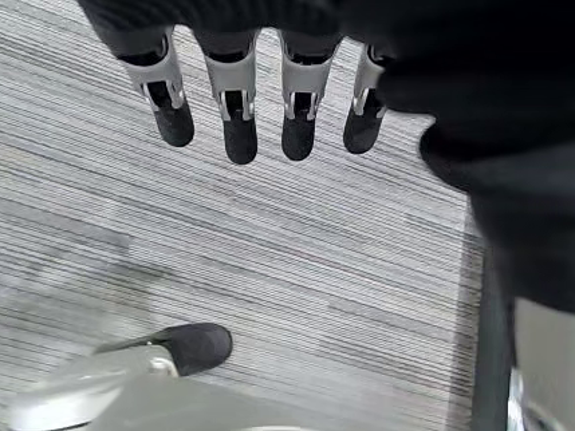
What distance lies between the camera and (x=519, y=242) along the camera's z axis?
6.5cm

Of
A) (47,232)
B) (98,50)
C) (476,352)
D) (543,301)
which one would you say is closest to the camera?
(543,301)

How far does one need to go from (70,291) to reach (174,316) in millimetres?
127

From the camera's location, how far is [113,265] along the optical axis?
0.512 m

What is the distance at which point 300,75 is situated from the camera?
13.7 cm

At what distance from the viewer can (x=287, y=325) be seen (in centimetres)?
55.9

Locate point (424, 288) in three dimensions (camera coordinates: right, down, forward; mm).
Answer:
(198, 106, 626)

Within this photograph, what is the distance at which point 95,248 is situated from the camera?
510 millimetres

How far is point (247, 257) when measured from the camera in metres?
0.562

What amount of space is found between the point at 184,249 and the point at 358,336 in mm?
264

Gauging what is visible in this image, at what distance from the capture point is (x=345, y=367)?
1.867 ft

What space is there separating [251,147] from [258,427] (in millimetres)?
112

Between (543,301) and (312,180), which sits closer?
(543,301)

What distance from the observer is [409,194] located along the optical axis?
65.2 centimetres

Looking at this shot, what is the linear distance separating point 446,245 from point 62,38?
0.621 metres

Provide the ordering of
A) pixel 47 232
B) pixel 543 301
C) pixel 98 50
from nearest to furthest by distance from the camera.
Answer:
pixel 543 301
pixel 47 232
pixel 98 50

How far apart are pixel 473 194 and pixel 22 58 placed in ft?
2.045

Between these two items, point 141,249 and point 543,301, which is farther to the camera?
point 141,249

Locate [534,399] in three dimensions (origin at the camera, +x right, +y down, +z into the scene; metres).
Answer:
(0.045, 0.034, 0.081)

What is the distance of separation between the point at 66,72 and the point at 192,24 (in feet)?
1.807

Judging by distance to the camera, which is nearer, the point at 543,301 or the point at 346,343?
the point at 543,301

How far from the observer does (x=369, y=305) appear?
59.7 centimetres

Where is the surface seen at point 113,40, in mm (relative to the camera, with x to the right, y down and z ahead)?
(-41, -41, 95)
